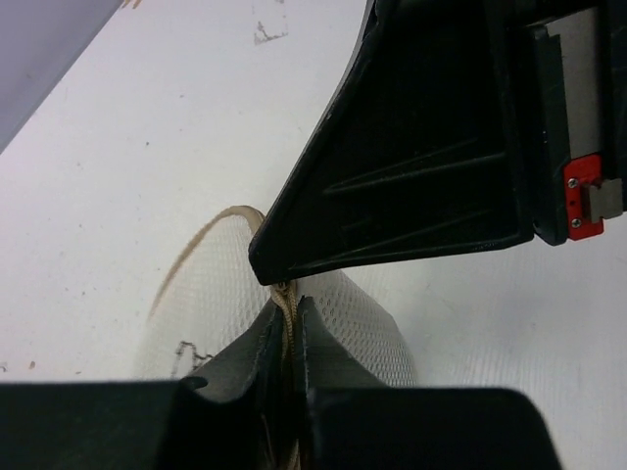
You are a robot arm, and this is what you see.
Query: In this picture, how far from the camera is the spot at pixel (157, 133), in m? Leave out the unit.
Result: 0.440
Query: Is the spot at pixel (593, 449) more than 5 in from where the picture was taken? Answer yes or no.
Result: Yes
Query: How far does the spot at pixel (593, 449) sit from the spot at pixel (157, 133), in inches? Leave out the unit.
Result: 19.4
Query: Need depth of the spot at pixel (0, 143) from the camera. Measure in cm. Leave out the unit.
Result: 47.1
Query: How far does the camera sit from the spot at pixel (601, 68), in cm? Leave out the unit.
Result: 7.5
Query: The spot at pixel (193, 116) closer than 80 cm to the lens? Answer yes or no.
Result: Yes
